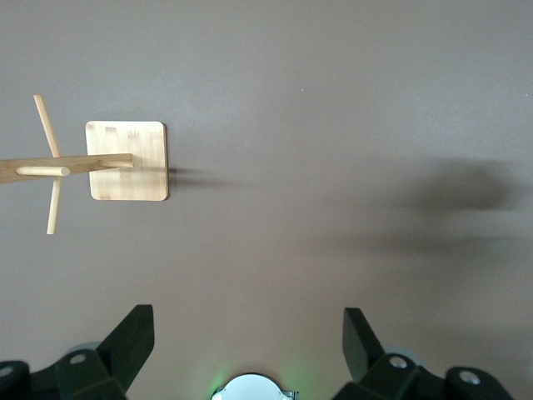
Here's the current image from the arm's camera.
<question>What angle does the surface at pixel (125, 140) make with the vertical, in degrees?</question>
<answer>90</answer>
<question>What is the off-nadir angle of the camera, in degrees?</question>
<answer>10</answer>
